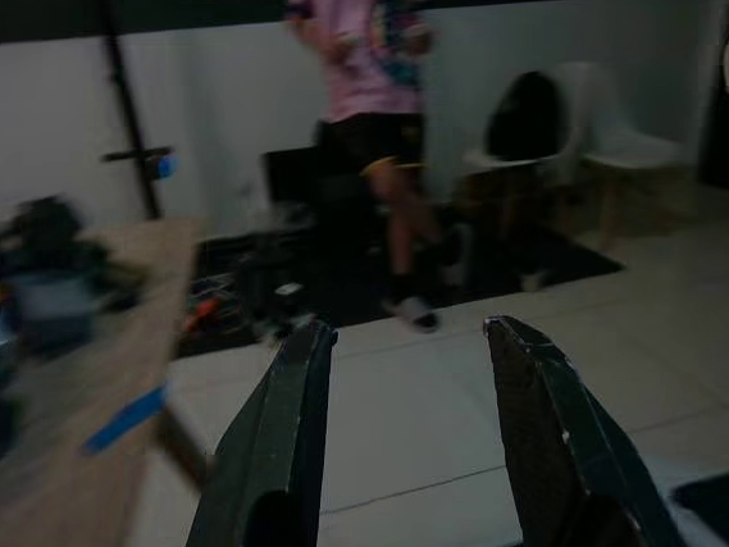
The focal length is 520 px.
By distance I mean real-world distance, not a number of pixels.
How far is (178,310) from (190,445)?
1.044 ft

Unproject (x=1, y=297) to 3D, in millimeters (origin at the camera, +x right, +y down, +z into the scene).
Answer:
(-264, 18, 385)

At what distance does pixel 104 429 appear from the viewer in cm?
30.1

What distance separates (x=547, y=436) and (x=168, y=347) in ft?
1.12

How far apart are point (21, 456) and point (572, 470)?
12.25 inches

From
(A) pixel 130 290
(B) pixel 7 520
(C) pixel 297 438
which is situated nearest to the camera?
(C) pixel 297 438

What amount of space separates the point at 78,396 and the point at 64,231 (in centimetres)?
19.0

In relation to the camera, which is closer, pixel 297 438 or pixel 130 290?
pixel 297 438

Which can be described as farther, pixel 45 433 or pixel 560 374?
pixel 45 433

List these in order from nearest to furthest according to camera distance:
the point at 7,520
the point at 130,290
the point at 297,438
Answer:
the point at 297,438
the point at 7,520
the point at 130,290

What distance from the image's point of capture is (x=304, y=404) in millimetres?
78

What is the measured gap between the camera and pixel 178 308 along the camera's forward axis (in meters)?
0.43

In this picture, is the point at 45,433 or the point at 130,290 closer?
the point at 45,433

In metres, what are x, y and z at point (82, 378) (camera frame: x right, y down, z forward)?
(-0.184, 0.069, 0.345)

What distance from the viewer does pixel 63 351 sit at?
37.5 centimetres

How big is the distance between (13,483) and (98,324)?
15.6 centimetres

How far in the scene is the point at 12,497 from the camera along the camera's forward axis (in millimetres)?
260

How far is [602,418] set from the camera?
7.4 cm

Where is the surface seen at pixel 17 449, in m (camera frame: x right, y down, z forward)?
(-0.191, 0.097, 0.291)

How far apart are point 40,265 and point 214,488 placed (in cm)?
44.5

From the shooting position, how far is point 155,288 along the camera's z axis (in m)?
0.46

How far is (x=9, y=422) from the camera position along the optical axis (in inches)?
12.18

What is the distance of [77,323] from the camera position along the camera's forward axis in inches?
15.49
